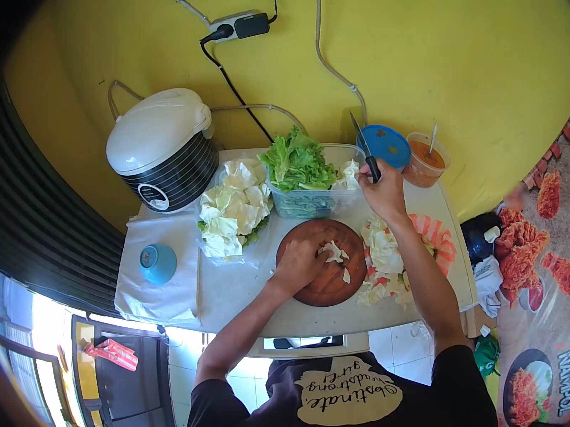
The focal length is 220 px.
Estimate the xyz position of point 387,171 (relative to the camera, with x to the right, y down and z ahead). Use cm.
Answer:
(17.5, -7.2, 34.2)

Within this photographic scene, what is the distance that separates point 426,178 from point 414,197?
0.084 m

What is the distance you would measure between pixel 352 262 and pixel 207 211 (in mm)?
316

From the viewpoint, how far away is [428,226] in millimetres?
433

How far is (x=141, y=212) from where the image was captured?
0.539 meters

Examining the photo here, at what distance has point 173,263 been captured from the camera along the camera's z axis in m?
0.456

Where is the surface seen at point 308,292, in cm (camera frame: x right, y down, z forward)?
(4.3, 15.4, 40.7)

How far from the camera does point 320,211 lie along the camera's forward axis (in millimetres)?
483

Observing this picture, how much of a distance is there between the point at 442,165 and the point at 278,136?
19.41 inches

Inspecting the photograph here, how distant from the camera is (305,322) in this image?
0.401 meters

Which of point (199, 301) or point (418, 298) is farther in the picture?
point (199, 301)

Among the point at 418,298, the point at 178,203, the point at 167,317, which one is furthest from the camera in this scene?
the point at 178,203

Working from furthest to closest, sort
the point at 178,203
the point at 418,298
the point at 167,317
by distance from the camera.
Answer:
the point at 178,203 > the point at 167,317 > the point at 418,298

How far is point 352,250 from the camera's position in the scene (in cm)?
43.6

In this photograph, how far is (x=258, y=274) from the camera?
0.450 meters

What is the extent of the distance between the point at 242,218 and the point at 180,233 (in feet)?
0.667

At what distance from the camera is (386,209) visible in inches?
13.26

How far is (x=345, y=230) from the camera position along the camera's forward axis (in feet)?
1.514

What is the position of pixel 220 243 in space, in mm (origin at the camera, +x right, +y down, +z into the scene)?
(-129, 60, 419)

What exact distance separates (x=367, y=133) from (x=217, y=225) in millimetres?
430

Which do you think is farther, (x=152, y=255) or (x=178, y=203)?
(x=178, y=203)

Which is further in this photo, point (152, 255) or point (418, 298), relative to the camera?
point (152, 255)

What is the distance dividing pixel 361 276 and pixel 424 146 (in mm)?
455
